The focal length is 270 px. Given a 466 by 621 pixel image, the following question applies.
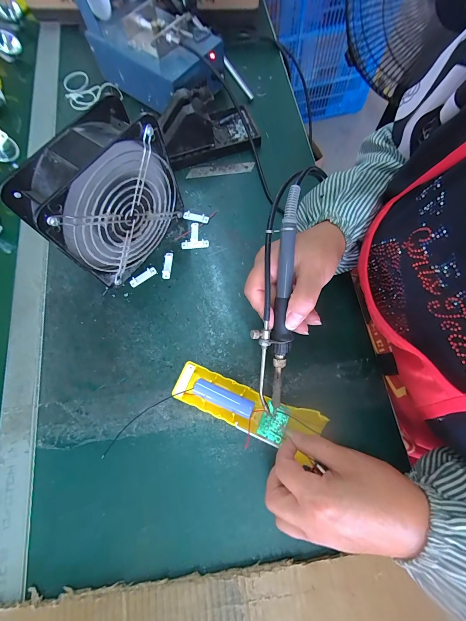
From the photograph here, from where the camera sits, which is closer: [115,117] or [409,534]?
[409,534]

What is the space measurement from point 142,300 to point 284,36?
1293 mm

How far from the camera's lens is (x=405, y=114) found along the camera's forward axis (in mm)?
285

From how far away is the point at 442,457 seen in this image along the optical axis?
0.763ft

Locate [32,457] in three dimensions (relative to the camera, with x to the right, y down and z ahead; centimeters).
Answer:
(-21.8, 16.0, 29.9)

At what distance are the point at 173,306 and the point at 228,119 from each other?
31.8 centimetres

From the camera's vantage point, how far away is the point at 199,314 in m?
0.345

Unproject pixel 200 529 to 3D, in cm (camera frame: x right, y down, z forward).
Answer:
(-3.3, 22.0, 27.5)

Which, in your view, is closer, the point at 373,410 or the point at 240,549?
the point at 240,549

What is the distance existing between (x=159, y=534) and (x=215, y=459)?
87 millimetres

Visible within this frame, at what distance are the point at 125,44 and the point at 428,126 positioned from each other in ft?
1.426

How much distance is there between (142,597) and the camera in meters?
0.251

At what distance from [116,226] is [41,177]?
73mm

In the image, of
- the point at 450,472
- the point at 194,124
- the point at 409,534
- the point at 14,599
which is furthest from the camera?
the point at 194,124

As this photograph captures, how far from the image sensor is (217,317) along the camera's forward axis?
0.344 m

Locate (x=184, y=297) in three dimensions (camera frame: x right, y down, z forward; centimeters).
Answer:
(-6.3, -1.7, 35.2)

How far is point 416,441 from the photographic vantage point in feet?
1.046

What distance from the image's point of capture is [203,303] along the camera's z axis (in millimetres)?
349

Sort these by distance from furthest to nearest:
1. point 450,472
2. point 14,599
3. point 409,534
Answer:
point 14,599
point 450,472
point 409,534

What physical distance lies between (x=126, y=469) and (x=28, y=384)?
15.4cm

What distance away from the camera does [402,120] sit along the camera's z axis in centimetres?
28.7

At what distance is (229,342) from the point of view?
13.07 inches

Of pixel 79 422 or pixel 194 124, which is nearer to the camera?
pixel 79 422
